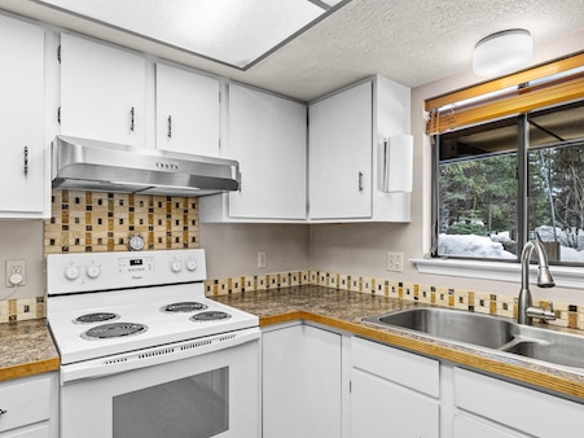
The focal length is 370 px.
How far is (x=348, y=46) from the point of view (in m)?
1.79

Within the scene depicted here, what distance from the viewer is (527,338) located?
1617 mm

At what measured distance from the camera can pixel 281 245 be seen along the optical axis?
9.01 feet

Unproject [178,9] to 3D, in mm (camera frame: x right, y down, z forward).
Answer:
(-443, -808, 1467)

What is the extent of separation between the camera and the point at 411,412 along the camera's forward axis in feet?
4.89

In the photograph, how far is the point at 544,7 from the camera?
1482 mm

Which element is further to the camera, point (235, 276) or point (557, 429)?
point (235, 276)

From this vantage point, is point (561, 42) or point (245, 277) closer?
point (561, 42)

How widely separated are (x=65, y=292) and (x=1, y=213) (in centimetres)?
48

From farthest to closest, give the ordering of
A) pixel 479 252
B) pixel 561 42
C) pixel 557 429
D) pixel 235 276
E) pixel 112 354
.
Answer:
pixel 235 276
pixel 479 252
pixel 561 42
pixel 112 354
pixel 557 429

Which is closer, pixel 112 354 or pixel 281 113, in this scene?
pixel 112 354

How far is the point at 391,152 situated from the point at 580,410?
138cm

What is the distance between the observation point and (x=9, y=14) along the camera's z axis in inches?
59.8

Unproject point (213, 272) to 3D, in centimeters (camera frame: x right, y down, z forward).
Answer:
(-51, 35, 238)

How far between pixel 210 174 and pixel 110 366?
3.07ft

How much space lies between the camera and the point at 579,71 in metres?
1.68

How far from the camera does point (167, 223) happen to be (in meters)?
2.20

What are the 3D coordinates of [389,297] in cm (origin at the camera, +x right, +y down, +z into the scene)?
(60, 49, 232)

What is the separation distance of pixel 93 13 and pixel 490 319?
221cm

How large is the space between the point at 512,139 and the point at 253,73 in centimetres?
144

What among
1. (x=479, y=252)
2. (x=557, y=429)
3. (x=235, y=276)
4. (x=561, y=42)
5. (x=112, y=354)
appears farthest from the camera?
(x=235, y=276)

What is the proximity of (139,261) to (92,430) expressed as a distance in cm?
90

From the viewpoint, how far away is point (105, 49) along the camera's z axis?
174cm
